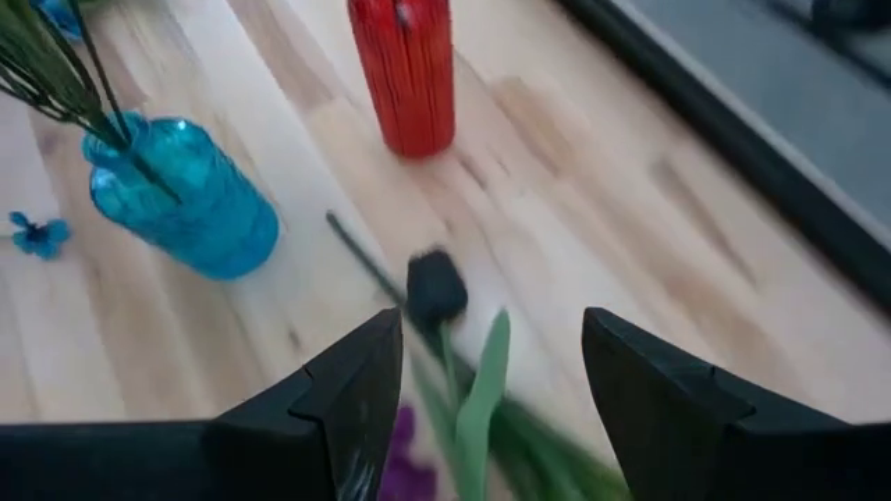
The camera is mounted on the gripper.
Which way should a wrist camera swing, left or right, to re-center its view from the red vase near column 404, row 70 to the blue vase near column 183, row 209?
Left
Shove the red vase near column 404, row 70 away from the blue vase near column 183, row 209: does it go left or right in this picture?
Right
